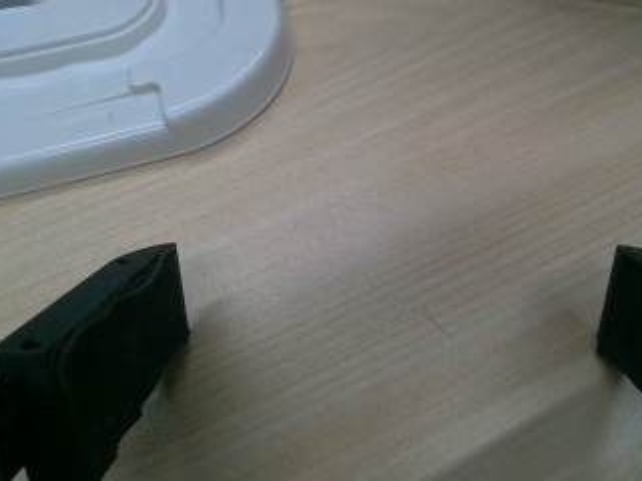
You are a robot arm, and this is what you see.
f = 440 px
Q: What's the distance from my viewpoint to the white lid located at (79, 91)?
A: Depth: 12.9cm.
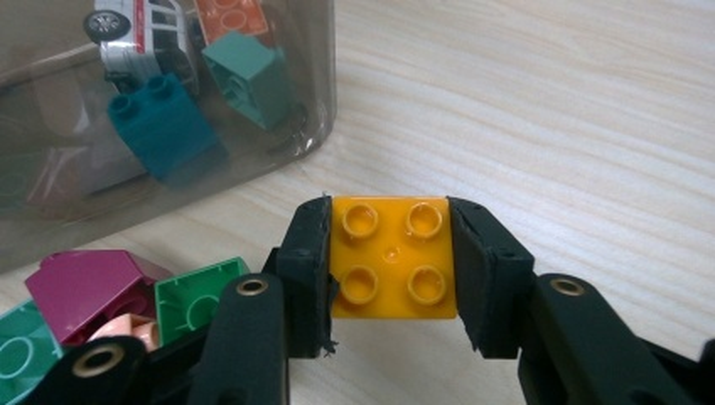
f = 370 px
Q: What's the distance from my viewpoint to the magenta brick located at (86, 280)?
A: Depth: 12.4cm.
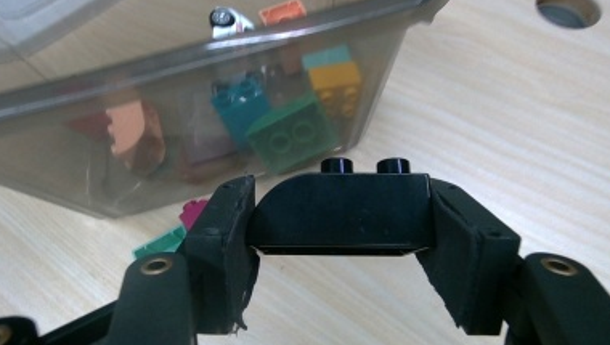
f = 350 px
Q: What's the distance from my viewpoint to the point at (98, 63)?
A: Depth: 28.7cm.
